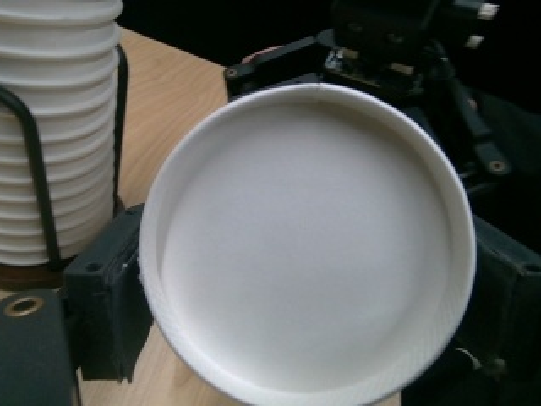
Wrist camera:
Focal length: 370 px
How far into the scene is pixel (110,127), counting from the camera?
8.0 inches
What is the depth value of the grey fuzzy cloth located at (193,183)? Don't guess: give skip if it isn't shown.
skip
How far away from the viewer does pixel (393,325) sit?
2.9 inches
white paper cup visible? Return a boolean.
true
